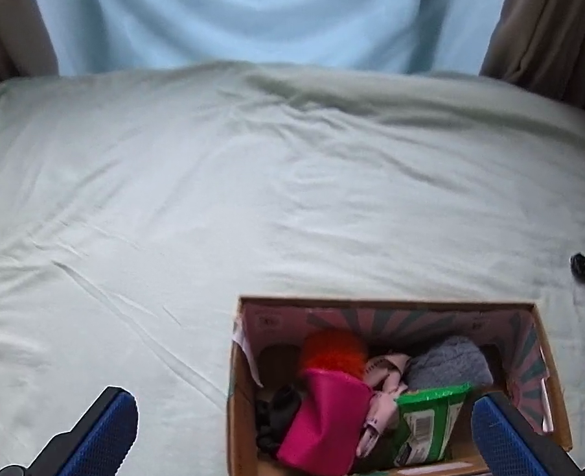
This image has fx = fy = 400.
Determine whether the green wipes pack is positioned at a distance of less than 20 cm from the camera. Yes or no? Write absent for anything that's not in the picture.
No.
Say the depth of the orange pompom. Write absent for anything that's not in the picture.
About 37.3 cm.
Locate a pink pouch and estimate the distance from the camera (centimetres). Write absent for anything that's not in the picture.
(322, 434), 31.5 cm
